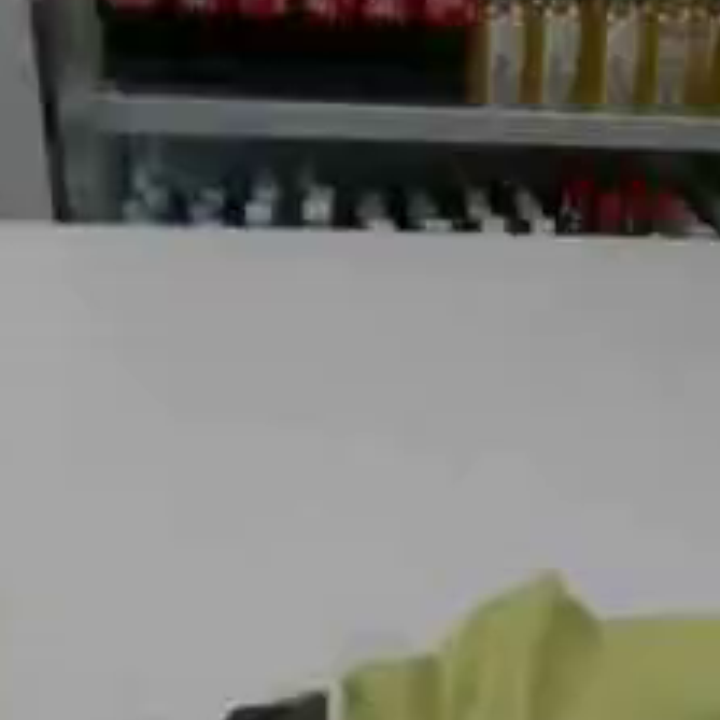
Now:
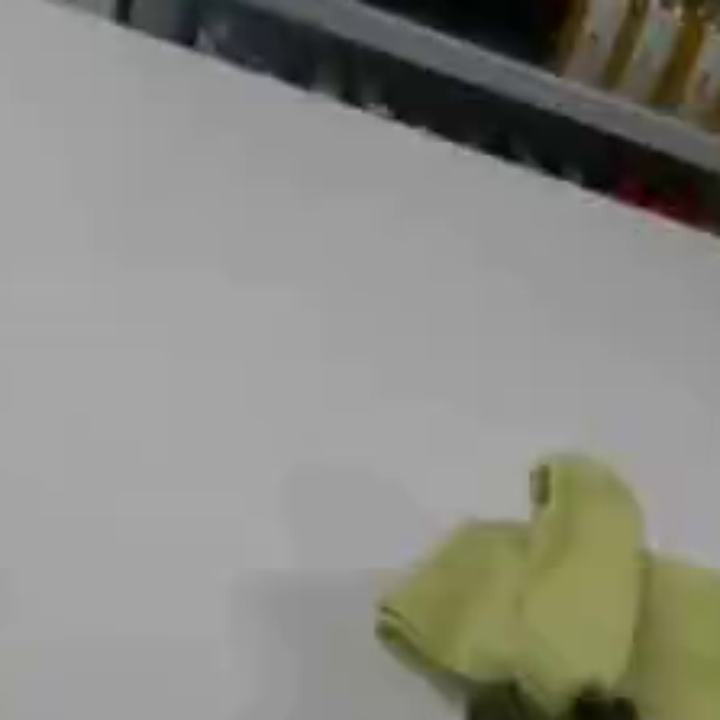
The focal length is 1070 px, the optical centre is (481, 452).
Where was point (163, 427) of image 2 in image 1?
[205, 617]
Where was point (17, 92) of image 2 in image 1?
out of view
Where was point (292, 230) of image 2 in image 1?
[269, 377]
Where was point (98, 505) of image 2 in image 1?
[169, 711]
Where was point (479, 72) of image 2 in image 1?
[404, 129]
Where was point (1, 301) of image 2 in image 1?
[33, 543]
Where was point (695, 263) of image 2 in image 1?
[649, 274]
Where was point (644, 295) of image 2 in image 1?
[607, 325]
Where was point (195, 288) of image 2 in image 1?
[198, 468]
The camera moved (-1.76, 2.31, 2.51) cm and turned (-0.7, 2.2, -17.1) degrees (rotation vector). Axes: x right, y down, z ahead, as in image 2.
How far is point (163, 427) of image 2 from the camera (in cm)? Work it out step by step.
Match in image 1: (205, 617)
Lens distortion: small
Without the rotation = (205, 617) rotated by (0.7, -2.2, 17.1) degrees = (127, 510)
Disparity in y = 510 − 427 = 83 px
Pixels from centre = 510 − 452 = 58 px
Depth = (focal length × move down − pixels from centre × move ahead) ÷ disparity = (1070 × 2.31 − 58 × 2.51) ÷ 83 = (2471.7 − 145.58) ÷ 83 = 2326.12 ÷ 83 = 28.0 cm
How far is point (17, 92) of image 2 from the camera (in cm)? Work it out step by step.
Match in image 1: out of view, so can't triangulate
Estimated depth ≈ 44.5 cm
